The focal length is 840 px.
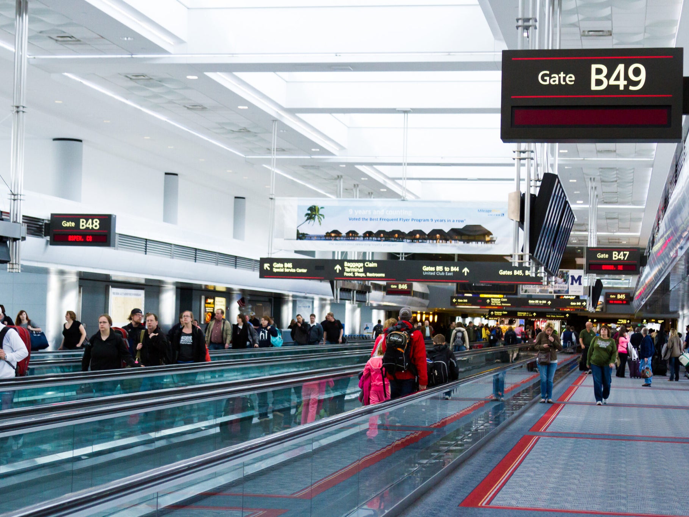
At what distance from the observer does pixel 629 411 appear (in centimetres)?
1503

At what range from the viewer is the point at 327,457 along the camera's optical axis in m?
5.38

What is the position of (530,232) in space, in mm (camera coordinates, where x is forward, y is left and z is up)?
(11146, -2447, 347)

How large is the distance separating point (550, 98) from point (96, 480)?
4630 mm

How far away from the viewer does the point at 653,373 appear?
28.5 metres

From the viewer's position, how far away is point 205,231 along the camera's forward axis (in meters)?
31.7

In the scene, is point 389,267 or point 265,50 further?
point 389,267

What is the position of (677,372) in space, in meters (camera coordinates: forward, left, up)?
(24.83, -9.74, -3.34)

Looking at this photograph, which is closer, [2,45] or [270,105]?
[2,45]

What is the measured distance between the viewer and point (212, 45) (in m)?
14.2

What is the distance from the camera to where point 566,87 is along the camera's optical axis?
700cm

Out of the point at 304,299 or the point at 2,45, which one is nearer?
the point at 2,45

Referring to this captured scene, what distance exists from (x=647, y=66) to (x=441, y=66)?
7.46 m

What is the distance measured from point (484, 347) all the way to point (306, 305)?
31.5ft

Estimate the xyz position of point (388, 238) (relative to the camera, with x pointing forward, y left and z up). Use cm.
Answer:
(2009, -105, 48)

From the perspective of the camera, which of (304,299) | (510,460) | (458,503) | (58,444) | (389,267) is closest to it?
(58,444)

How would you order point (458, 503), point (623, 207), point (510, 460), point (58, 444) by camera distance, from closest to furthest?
1. point (58, 444)
2. point (458, 503)
3. point (510, 460)
4. point (623, 207)

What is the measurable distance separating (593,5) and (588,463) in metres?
6.08

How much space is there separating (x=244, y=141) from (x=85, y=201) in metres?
6.18

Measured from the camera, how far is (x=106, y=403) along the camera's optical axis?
20.8 ft

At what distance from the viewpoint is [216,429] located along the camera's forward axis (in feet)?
23.8

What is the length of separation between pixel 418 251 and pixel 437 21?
725 cm

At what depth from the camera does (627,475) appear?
28.5ft
